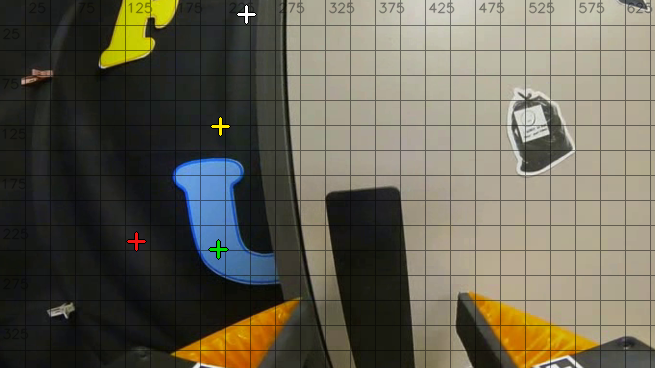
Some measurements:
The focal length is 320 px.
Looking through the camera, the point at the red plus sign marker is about 598 millimetres away.
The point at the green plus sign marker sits 599 millimetres from the camera.
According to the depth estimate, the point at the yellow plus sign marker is 590 millimetres from the camera.
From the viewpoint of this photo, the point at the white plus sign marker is 568 millimetres away.
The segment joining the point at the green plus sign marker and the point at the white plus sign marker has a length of 554 millimetres.
